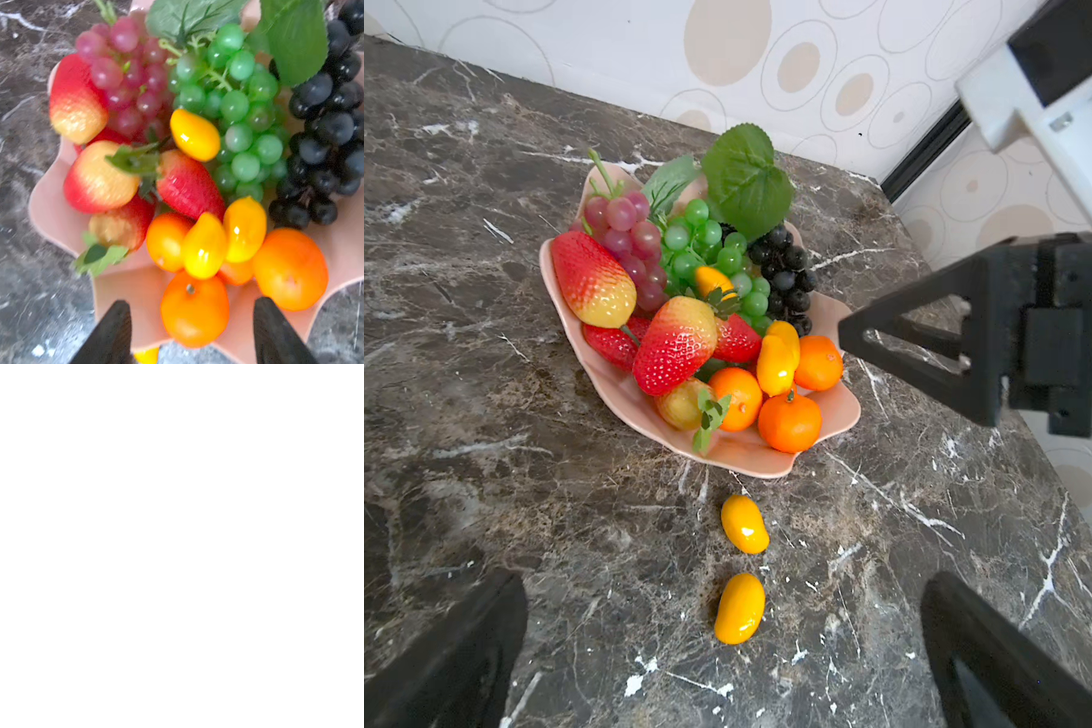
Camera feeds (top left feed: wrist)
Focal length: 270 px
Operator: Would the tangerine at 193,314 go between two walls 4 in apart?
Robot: yes
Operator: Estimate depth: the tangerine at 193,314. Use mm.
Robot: The tangerine at 193,314 sits 154 mm from the camera.
